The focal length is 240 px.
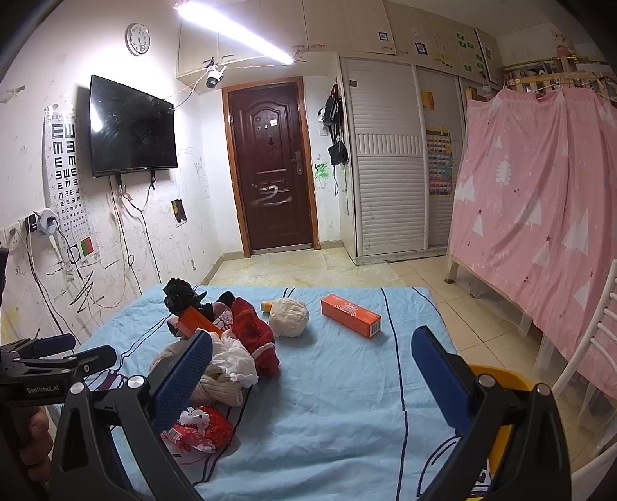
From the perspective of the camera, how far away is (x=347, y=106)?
1.782 meters

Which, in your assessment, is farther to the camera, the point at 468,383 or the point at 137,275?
the point at 137,275

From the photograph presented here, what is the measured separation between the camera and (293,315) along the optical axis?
0.299m

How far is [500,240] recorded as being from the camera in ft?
3.746

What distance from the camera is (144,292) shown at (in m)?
1.166

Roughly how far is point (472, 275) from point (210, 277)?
2527mm

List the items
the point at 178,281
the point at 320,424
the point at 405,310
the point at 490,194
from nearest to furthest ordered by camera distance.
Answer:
1. the point at 320,424
2. the point at 178,281
3. the point at 405,310
4. the point at 490,194

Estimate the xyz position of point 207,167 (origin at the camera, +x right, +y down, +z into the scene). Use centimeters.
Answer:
(-113.0, -94.5, 241.2)

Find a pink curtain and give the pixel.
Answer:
(543,201)

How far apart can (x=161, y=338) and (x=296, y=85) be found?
9.002 feet

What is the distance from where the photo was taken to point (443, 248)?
2.279 m

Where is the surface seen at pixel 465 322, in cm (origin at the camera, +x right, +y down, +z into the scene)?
(102.7, 45.3, 127.5)

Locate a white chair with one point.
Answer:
(598, 342)

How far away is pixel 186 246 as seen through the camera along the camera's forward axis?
1.865 m

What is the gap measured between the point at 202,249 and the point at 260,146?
4.164ft

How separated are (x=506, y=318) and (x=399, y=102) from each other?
198.9 centimetres

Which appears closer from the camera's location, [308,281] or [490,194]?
[490,194]

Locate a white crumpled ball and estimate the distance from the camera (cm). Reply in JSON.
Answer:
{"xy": [289, 317], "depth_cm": 29.7}

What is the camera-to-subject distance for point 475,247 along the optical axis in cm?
138.8

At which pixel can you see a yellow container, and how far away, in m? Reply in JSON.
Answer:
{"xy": [501, 376], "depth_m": 0.274}

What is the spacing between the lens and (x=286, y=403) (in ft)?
0.655

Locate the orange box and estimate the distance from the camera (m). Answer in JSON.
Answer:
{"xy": [351, 315], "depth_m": 0.299}

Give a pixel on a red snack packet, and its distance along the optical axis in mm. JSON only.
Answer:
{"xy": [199, 428], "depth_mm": 144}
